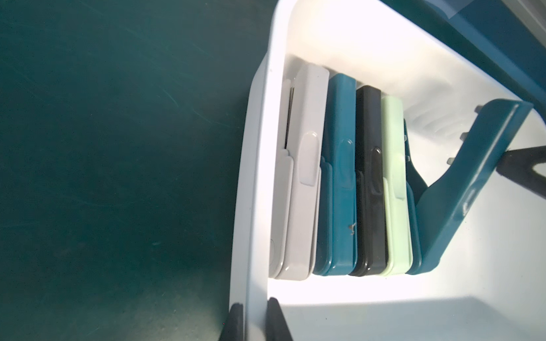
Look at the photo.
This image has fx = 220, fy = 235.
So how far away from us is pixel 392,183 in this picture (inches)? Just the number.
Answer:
6.8
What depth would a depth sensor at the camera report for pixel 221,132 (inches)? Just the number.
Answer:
6.3
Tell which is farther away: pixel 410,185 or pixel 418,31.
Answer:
pixel 410,185
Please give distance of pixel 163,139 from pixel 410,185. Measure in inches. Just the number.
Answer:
7.6
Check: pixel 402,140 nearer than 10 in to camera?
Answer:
Yes.
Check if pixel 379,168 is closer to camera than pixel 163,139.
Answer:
No.
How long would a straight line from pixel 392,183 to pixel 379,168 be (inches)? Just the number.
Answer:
0.6
